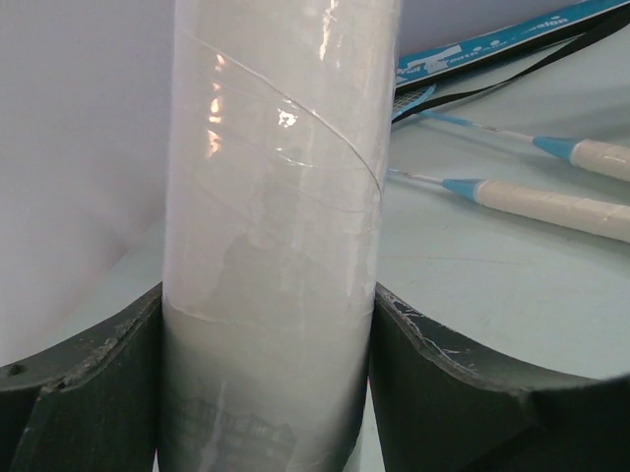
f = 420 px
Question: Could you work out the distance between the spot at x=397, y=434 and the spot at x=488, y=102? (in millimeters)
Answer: 546 mm.

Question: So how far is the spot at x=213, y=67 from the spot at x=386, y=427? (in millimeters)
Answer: 101 mm.

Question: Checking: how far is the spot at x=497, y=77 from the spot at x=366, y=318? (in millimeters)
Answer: 585 mm.

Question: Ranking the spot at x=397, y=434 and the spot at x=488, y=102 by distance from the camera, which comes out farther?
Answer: The spot at x=488, y=102.

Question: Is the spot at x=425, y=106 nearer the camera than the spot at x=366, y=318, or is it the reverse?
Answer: The spot at x=366, y=318.

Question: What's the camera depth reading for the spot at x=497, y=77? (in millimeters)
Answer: 595 mm.

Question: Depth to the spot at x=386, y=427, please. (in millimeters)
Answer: 116 mm.

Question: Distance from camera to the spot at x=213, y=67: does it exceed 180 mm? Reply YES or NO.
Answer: NO.

